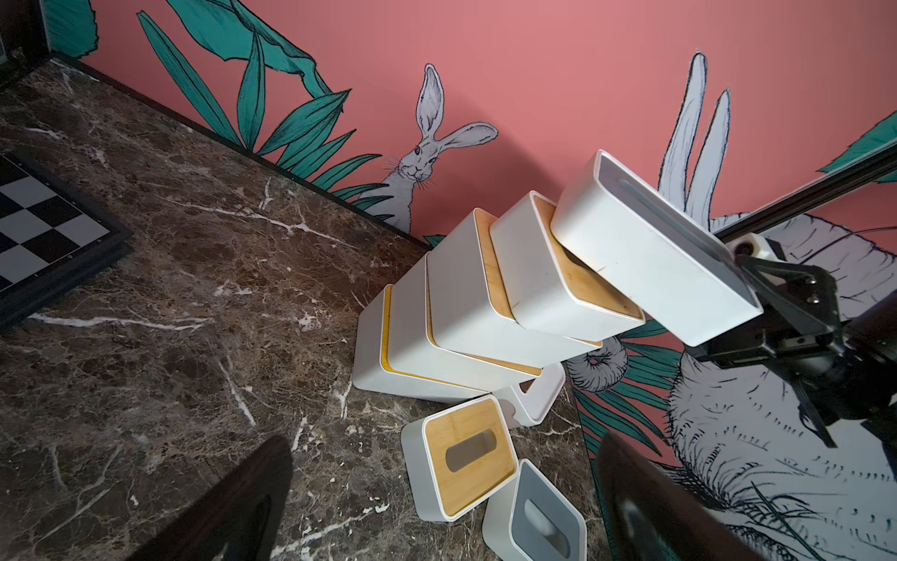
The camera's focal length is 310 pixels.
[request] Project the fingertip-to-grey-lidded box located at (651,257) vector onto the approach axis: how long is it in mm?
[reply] 181 mm.
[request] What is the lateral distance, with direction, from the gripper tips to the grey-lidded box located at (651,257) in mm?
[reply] Right: 179 mm.
